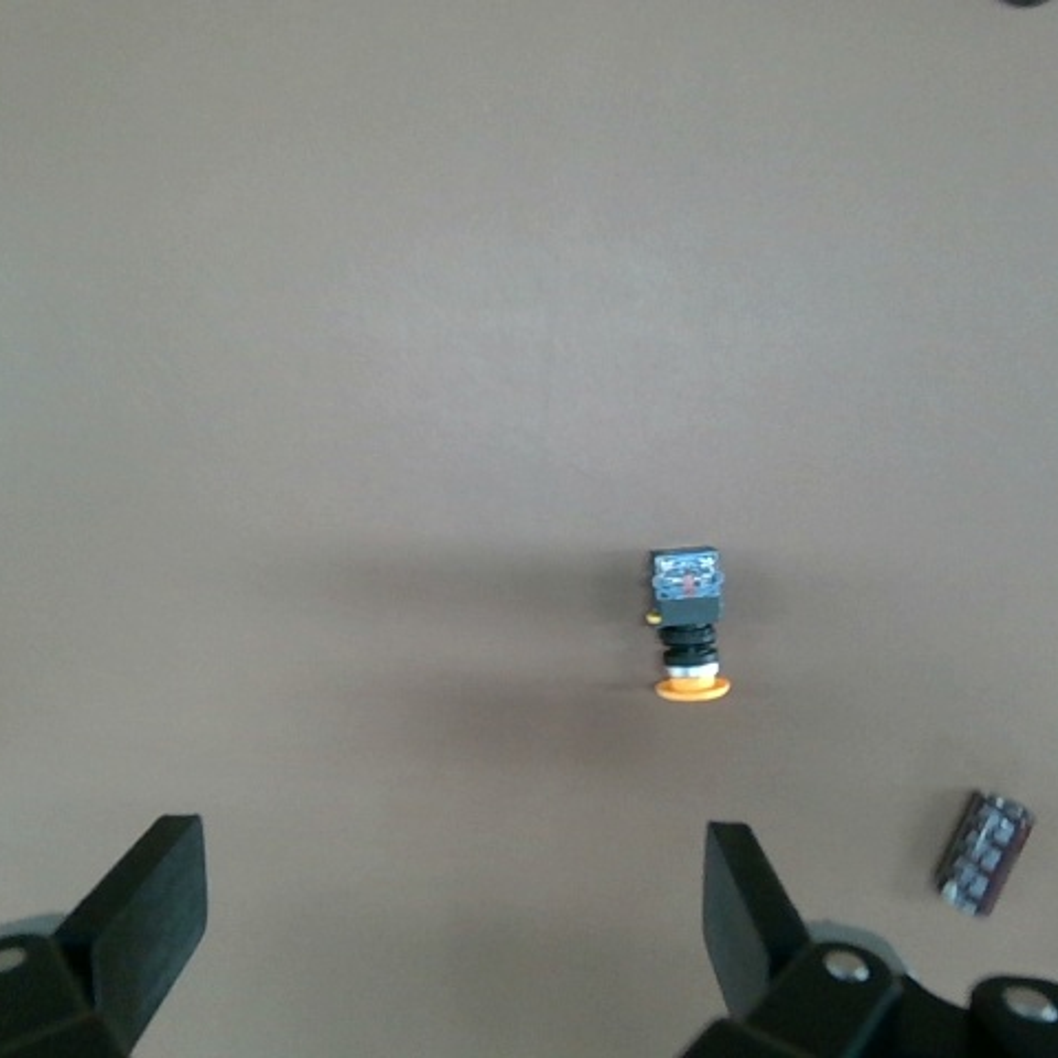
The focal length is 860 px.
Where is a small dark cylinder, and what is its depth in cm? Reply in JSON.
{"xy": [988, 847], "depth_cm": 45.5}
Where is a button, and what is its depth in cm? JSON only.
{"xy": [691, 627], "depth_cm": 45.4}
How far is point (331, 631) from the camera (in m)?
0.489
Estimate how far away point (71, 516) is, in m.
0.491
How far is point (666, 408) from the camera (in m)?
0.464
